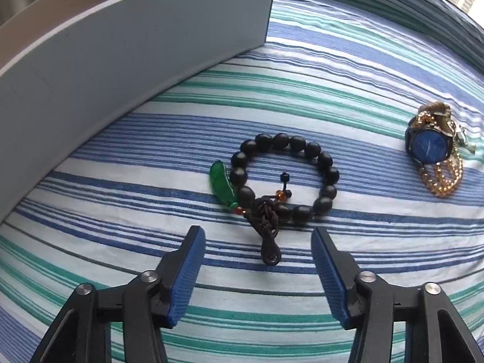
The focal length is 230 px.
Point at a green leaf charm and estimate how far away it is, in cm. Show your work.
Location: (222, 186)
Edge pixels: (213, 163), (229, 208)
Span in the image = √((229 − 213)² + (208 − 163)²) = 48 px
True span ≈ 3.2 cm
Distance = focal length × true span / span in the image = 230 × 3.2 / 48 = 15.3 cm
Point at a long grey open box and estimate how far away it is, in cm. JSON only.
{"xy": [88, 72], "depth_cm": 11.9}
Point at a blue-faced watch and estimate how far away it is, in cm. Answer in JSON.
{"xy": [428, 144], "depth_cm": 16.9}
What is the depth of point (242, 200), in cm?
14.2
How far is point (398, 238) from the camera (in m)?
0.147
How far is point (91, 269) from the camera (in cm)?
11.2
